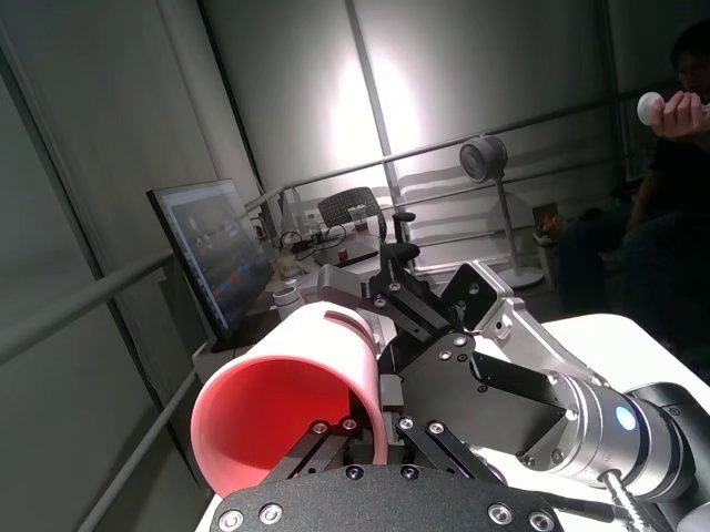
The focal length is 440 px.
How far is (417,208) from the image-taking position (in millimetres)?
3214

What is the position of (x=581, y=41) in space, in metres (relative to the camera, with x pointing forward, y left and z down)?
(2.704, -1.448, -1.407)

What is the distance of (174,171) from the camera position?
1.898 meters

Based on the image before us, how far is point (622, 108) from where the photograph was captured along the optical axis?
279.3cm

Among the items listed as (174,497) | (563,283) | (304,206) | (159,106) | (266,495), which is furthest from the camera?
(304,206)

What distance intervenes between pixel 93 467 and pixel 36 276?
47.7 centimetres

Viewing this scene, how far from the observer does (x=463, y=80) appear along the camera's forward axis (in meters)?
2.870

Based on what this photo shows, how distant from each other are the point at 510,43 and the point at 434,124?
2.217ft

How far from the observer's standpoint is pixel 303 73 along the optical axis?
2.979 m

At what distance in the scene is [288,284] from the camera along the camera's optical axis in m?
1.206

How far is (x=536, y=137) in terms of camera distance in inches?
115.37

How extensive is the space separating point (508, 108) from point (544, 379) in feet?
9.910

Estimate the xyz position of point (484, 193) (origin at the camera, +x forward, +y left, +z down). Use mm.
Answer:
(3105, -950, -515)

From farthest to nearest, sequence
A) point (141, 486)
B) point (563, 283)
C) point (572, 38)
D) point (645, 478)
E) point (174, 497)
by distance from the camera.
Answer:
point (572, 38)
point (563, 283)
point (174, 497)
point (141, 486)
point (645, 478)

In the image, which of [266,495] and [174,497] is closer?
[266,495]

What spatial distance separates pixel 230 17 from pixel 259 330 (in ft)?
8.412

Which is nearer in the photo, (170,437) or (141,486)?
(141,486)

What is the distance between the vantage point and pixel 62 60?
4.321ft

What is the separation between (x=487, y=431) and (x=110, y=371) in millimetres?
1201

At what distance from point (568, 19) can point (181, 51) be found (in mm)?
2328

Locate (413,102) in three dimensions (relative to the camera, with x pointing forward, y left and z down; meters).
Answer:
(2.961, -0.422, -1.113)

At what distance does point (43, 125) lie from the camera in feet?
3.818
